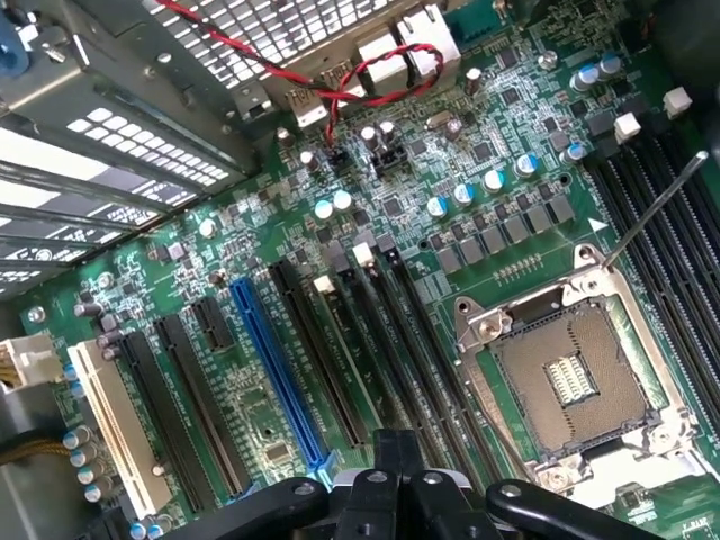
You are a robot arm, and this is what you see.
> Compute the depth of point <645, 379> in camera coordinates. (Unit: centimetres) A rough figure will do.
19 centimetres
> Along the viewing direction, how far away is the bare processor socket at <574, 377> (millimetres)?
192 millimetres
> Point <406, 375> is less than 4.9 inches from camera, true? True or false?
False
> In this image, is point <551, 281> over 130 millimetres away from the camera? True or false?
True
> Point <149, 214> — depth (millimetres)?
201 millimetres
